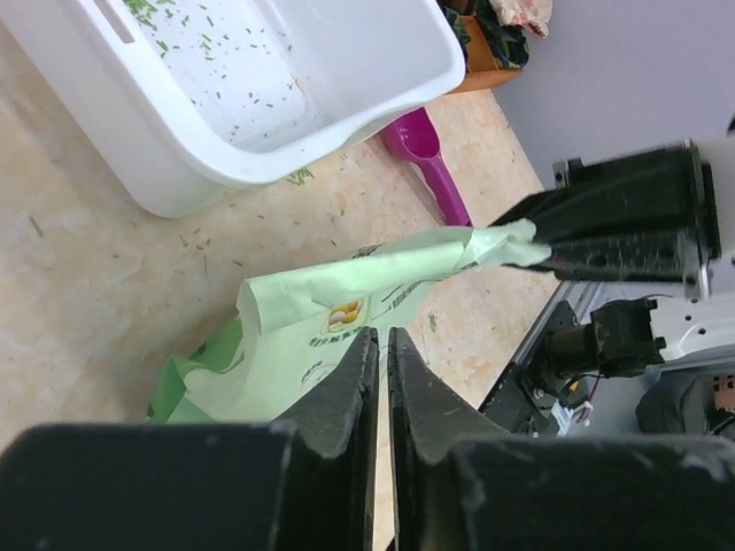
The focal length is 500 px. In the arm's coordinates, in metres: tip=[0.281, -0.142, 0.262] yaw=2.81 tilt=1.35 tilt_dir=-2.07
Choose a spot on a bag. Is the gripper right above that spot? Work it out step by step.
Bag: at (306, 307)
Going straight down, the gripper lands at: (155, 425)
Offset right in the picture ≈ -0.006 m (measured parallel to the ground, though from here the point appears right of the landing spot)
Offset up in the picture ≈ 0.021 m
Picture right, in the arm's axes = (cos(yaw), sin(yaw)) = (cos(2.81), sin(2.81)) = (-0.946, 0.326)
Picture up, in the arm's axes = (-sin(yaw), cos(yaw)) = (-0.326, -0.946)
Move = offset right * picture right + offset up * picture up = -0.006 * (-0.946, 0.326) + 0.021 * (-0.326, -0.946) = (-0.001, -0.022) m
Goal = tip + move = (0.281, -0.142) + (-0.001, -0.022) = (0.280, -0.164) m
Distance to move = sqrt((-0.001)^2 + (-0.022)^2) = 0.022 m
Lined up (within 0.02 m)? 0.022 >= 0.02, so no
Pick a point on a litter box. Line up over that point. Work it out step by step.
Litter box: at (215, 91)
Going straight down, the gripper lands at: (155, 425)
Offset right in the picture ≈ -0.005 m (measured parallel to the ground, though from here the point appears right of the landing spot)
Offset up in the picture ≈ 0.285 m
Picture right, in the arm's axes = (cos(yaw), sin(yaw)) = (cos(2.81), sin(2.81)) = (-0.946, 0.326)
Picture up, in the arm's axes = (-sin(yaw), cos(yaw)) = (-0.326, -0.946)
Move = offset right * picture right + offset up * picture up = -0.005 * (-0.946, 0.326) + 0.285 * (-0.326, -0.946) = (-0.088, -0.271) m
Goal = tip + move = (0.281, -0.142) + (-0.088, -0.271) = (0.193, -0.413) m
Distance to move = sqrt((-0.088)^2 + (-0.271)^2) = 0.285 m
Lined up already (within 0.02 m)? 0.285 >= 0.02, so no
